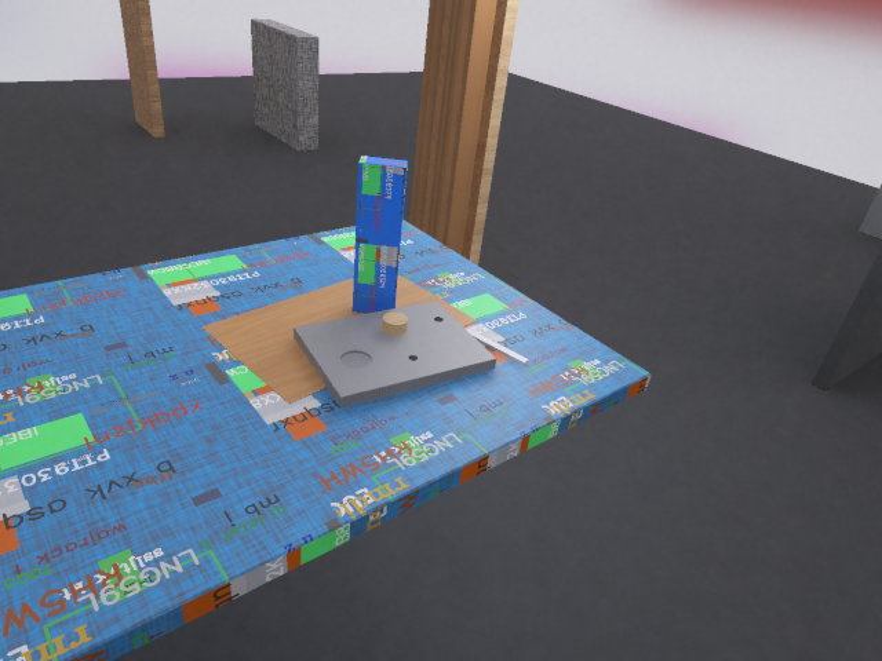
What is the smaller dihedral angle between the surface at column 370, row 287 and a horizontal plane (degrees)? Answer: 90°
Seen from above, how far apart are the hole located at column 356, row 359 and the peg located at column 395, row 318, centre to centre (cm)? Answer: 9.2cm
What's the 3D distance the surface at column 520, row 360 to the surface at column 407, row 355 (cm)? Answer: 15.7cm
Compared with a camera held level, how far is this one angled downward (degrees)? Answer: 31°
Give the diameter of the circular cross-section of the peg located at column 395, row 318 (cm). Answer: 3.4cm
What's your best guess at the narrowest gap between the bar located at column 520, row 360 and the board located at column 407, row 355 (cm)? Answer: 0.8cm
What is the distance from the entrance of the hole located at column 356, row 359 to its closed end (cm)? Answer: 0.3cm
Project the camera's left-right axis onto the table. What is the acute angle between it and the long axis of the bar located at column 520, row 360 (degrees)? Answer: 40°
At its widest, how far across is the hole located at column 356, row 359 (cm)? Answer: 4.0cm
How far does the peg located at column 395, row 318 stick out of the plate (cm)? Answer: 1.7cm
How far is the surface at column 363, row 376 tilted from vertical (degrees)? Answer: 89°
